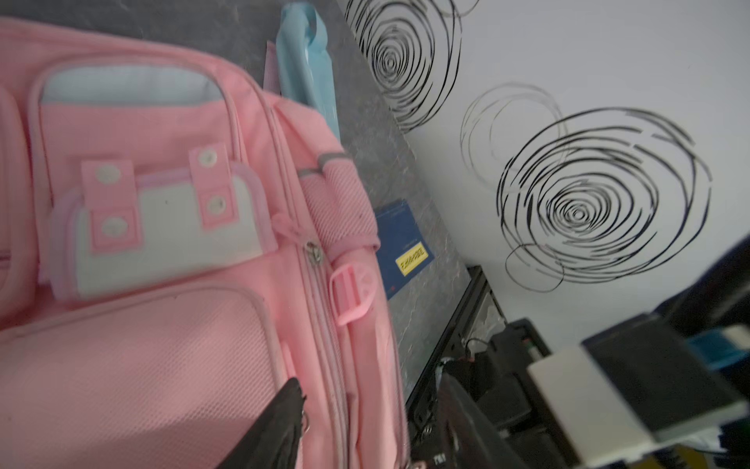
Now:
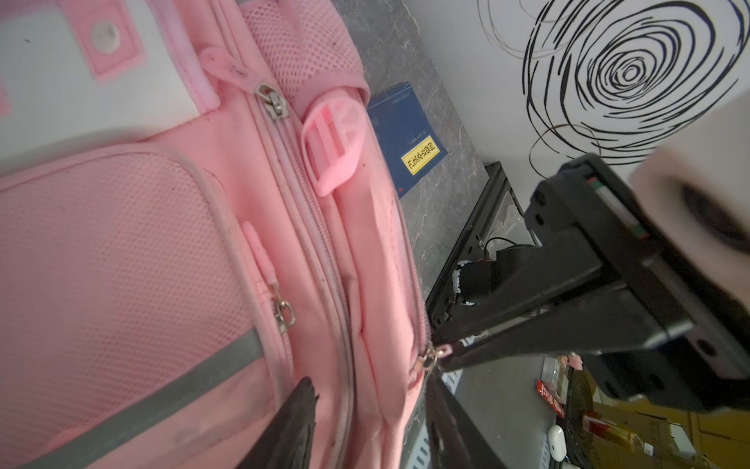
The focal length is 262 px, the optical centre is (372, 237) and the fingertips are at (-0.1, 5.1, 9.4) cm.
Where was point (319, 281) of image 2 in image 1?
[330, 396]
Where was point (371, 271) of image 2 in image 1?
[369, 392]
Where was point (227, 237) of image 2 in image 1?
[274, 359]
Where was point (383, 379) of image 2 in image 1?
out of view
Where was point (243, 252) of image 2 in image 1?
[281, 370]
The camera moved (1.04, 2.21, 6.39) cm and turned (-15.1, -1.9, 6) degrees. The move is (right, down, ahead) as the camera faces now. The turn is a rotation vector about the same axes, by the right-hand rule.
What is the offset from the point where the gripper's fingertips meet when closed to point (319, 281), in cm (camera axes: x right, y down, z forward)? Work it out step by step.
In image 1: (330, 396)
Lens distortion: small
With the camera's turn undone = (330, 396) rotated by (15.1, 1.9, -6) degrees = (355, 315)
Parallax in x = 355 - 319 = 36 px
Pixels from centre = 355 - 372 = -17 px
Depth = (focal length * move right - pixels from centre * move ahead) / parallax = (262 * 1.04 - (-17) * 6.39) / 36 = (272.48 - (-108.63)) / 36 = 381.11 / 36 = 10.6 cm
Right of the camera: about -2.1 cm
Down from the camera: about 1.6 cm
Offset = (right, down, depth) - fingertips = (-2.1, 1.6, 10.6) - (-0.1, 5.1, 9.4) = (-2.0, -3.5, 1.2) cm
Is that point where the fingertips would close? no
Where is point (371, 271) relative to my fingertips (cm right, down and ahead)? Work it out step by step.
In image 1: (369, 392)
Lens distortion: small, but non-square pixels can throw off triangulation
Depth by eye: about 11.2 cm
Right of the camera: about 0.0 cm
Down from the camera: about 1.3 cm
Offset = (right, down, depth) - fingertips = (0.0, 1.3, 11.2) - (-0.1, 5.1, 9.4) = (0.1, -3.8, 1.8) cm
Is that point where the fingertips would close? no
